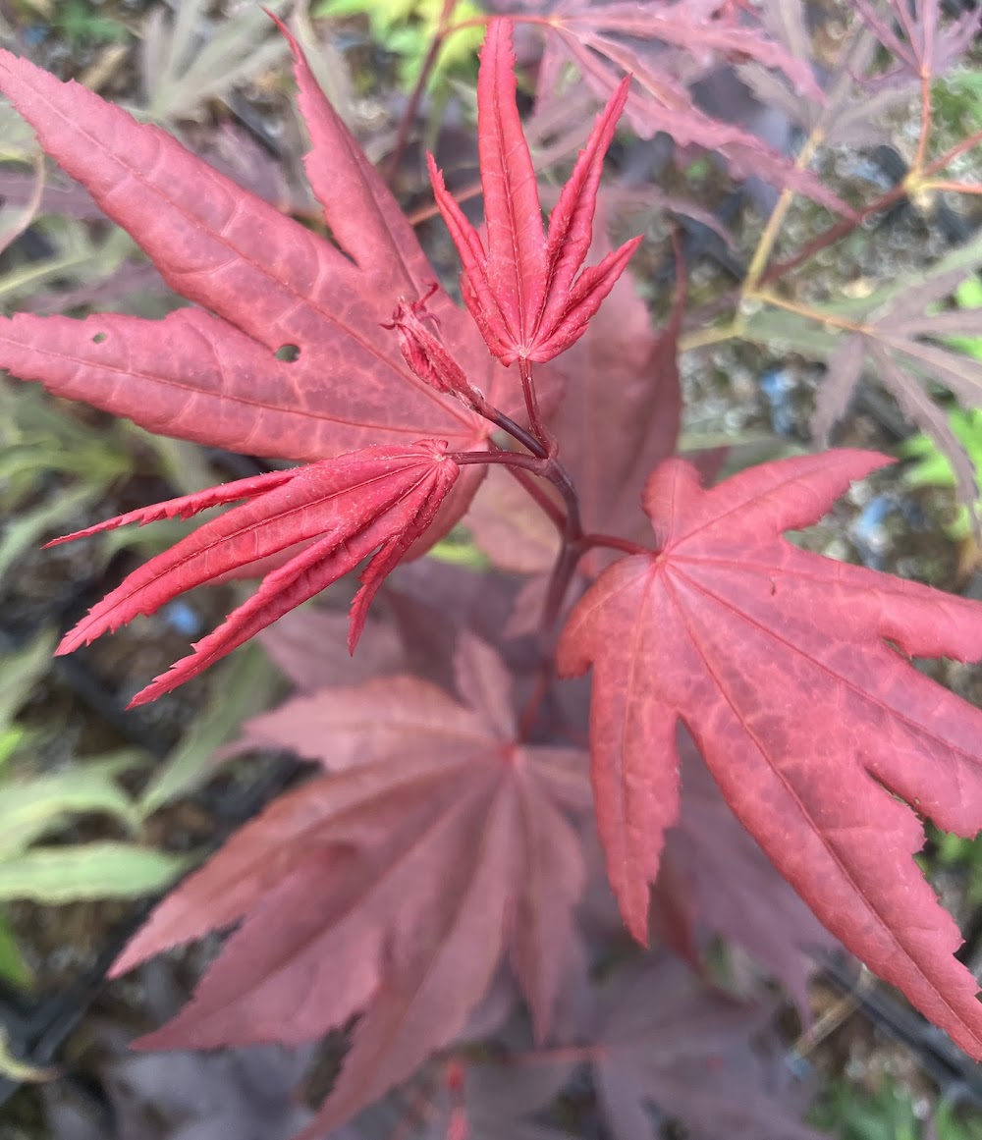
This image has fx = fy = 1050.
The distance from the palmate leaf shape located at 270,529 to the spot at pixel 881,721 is 7.5 centimeters.
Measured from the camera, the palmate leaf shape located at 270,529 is 10.7 centimeters away.
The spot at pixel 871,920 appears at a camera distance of 12.0 centimeters.
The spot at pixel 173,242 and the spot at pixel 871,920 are 11.3 centimeters apart.
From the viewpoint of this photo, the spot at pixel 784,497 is 13.4 centimeters away.
